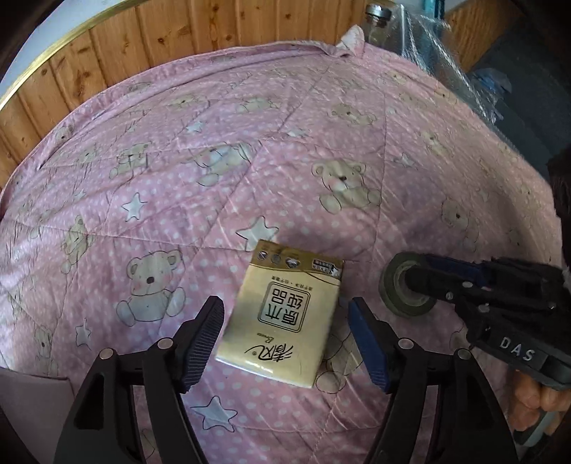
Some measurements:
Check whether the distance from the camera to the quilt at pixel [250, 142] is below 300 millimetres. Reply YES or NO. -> YES
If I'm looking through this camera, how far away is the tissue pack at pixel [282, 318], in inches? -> Roughly 4.3 inches from the viewpoint.
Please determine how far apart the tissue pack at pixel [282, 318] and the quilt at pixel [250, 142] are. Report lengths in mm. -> Estimated: 174 millimetres.
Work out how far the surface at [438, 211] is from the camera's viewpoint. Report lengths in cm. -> Depth: 17.2 centimetres.
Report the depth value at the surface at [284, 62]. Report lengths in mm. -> That's 340 millimetres.
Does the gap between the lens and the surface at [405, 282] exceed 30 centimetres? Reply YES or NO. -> NO
